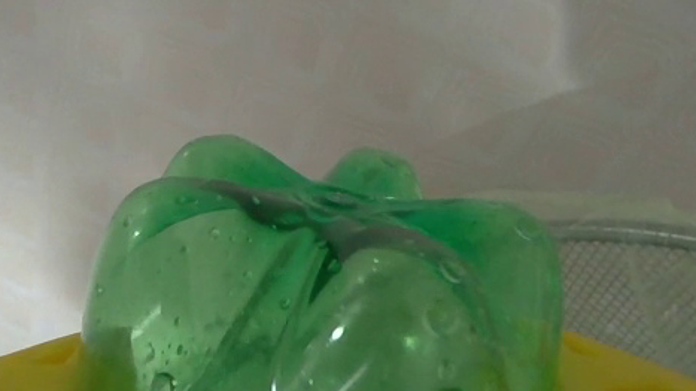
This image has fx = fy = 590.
To line the gripper up with the green plastic bottle at (292,330), it should move zero inches to the left and one inch up.
